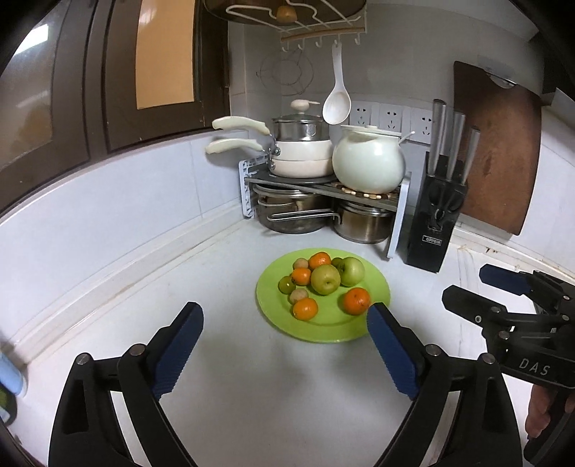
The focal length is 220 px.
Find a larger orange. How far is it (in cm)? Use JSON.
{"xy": [320, 258], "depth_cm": 38.5}
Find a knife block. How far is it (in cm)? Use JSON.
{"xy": [430, 234], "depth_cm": 37.2}
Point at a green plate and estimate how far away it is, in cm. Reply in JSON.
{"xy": [332, 325], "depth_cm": 29.8}
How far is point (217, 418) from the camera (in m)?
0.186
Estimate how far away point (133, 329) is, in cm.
28.4
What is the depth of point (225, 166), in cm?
52.3
